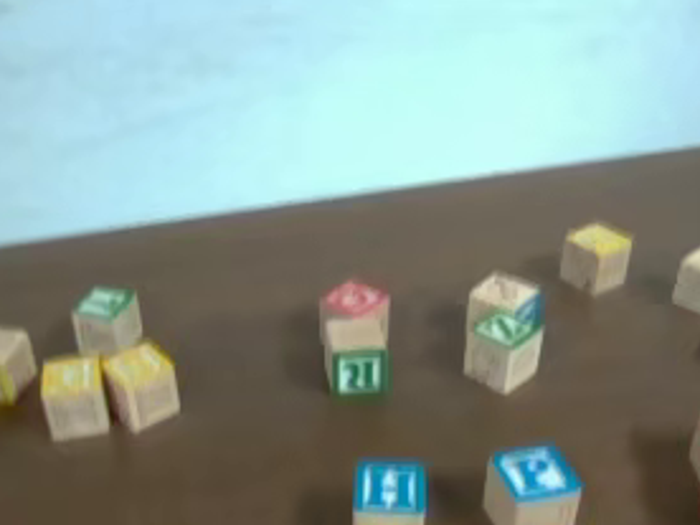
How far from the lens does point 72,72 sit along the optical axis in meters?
0.568

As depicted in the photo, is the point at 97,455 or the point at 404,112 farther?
the point at 404,112

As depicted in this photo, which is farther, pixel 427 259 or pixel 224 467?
pixel 427 259

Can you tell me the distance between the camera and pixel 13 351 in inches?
17.42

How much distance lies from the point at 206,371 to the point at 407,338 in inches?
4.84

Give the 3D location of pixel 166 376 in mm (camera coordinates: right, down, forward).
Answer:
(-98, 60, 426)

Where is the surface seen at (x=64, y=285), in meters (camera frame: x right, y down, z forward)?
(-0.200, 0.016, 0.561)

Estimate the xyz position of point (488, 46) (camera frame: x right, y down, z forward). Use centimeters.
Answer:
(10.3, -16.2, 65.4)

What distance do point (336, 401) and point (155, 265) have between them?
20.3 cm

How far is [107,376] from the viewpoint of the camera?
1.390 ft

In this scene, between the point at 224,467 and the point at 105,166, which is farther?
the point at 105,166

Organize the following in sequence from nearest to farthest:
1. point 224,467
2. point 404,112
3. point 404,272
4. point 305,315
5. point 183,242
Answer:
point 224,467 → point 305,315 → point 404,272 → point 183,242 → point 404,112

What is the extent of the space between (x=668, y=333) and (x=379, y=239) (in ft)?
0.680

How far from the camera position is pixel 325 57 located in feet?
2.028

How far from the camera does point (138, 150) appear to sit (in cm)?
60.8

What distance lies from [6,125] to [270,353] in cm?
26.0

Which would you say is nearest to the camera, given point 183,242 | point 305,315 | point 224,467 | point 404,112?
point 224,467

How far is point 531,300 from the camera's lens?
0.486 m

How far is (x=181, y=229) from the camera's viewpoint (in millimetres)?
632

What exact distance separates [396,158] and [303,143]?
80 mm

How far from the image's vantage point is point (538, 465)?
36.7 cm

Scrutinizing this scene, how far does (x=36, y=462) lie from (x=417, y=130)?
1.301 ft

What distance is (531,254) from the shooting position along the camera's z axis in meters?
0.592
